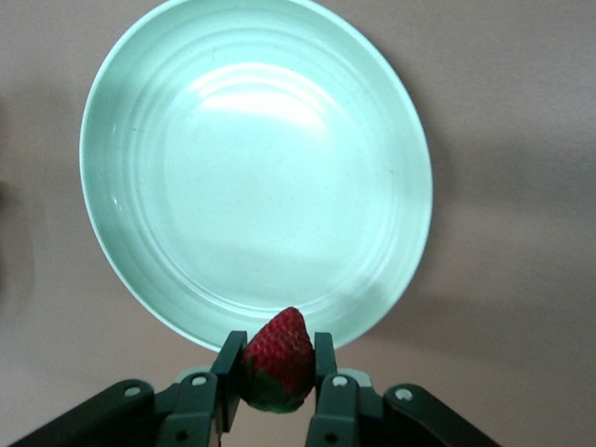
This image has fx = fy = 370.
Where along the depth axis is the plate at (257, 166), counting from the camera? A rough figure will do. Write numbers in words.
twenty-one centimetres
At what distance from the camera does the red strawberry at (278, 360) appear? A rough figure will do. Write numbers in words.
thirteen centimetres
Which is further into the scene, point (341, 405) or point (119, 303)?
point (119, 303)
